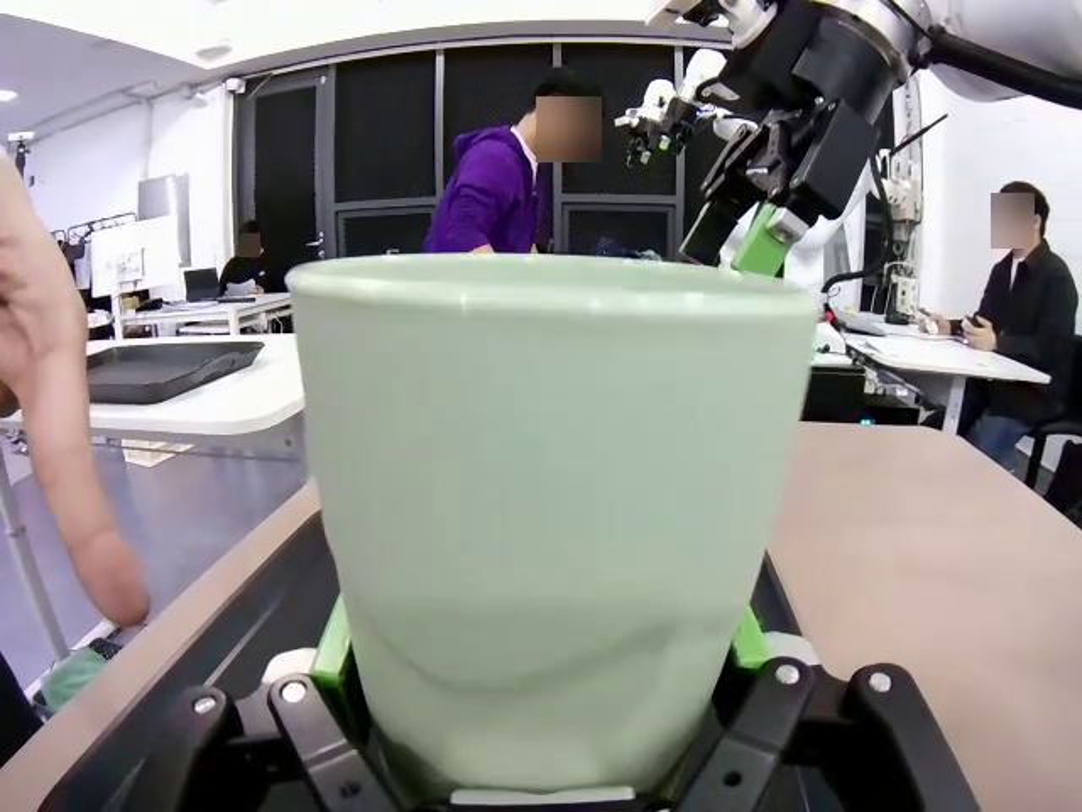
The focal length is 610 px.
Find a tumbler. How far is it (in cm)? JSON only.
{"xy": [550, 506], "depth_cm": 7.0}
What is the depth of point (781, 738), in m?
0.080
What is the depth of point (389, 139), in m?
4.264
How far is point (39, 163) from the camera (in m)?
4.289
